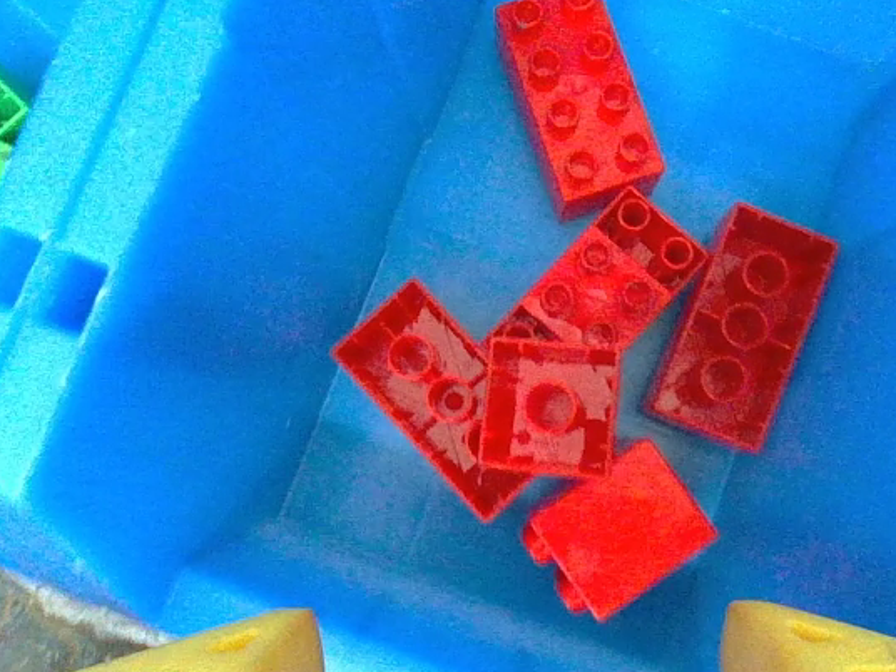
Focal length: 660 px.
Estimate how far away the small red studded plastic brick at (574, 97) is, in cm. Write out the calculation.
Physical size: about 3.4 cm
Edge pixels: (527, 115), (630, 77)
Size in pixels = sqrt((630 - 527)^2 + (115 - 77)^2) = 110 px
Distance = focal length * physical size / size in pixels = 660 * 3.4 / 110 = 20.4 cm
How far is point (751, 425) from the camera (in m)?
0.182
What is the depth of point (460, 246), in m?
0.206
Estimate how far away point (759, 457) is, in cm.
18.1
